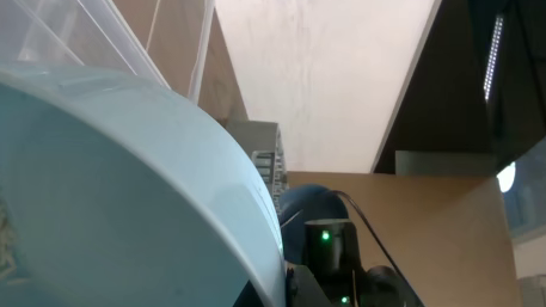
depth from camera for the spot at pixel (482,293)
~99.7 centimeters
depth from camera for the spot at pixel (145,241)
~12.6 centimeters
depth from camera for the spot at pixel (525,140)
~164.1 centimeters
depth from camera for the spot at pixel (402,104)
~87.5 centimeters
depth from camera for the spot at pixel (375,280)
~49.4 centimeters
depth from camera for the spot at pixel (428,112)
~119.3 centimeters
